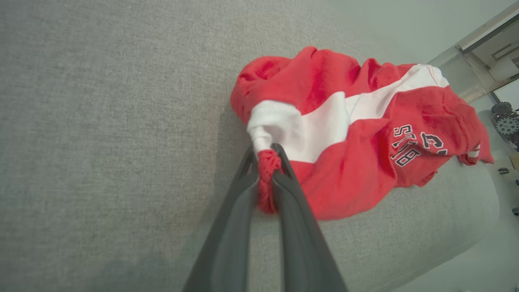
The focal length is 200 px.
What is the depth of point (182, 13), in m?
0.177
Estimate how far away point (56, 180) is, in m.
0.100
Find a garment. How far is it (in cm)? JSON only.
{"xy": [357, 134], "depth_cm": 14.9}
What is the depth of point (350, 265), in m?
0.169
